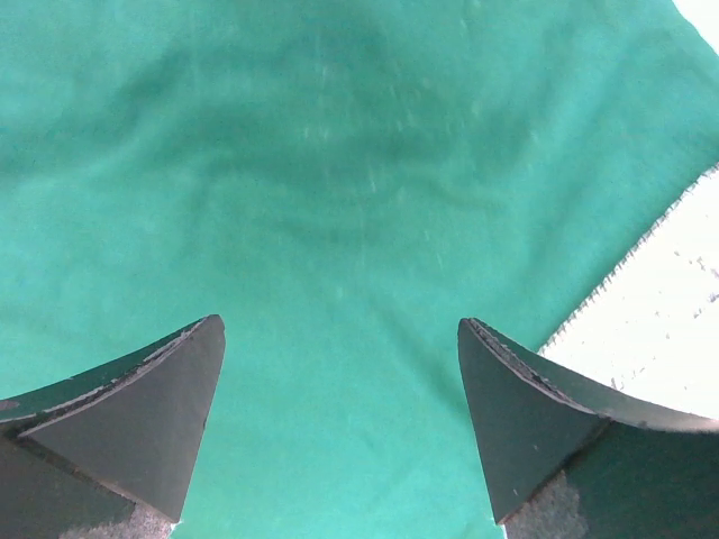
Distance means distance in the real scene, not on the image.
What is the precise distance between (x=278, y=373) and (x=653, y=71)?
254 mm

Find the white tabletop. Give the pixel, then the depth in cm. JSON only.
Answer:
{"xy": [663, 303], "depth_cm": 27.7}

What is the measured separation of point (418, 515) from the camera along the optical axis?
38.6 cm

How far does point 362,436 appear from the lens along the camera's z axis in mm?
317

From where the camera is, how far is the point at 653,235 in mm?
245

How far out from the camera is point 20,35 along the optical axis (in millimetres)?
168

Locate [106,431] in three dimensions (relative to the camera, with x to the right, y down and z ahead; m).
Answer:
(-0.046, 0.029, 0.080)

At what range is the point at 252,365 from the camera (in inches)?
10.61

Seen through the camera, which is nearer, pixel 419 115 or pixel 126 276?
pixel 419 115

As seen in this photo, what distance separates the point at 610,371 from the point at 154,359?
0.307 m

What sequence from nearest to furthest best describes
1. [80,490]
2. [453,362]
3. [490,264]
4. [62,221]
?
[80,490] < [62,221] < [490,264] < [453,362]

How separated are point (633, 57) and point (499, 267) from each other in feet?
0.385

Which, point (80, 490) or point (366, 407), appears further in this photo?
point (366, 407)

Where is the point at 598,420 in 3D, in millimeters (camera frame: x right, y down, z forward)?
(36, 22, 66)

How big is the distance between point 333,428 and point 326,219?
16.0 centimetres

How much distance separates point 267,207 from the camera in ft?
0.710

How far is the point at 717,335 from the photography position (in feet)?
0.983

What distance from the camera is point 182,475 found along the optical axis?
0.376 ft
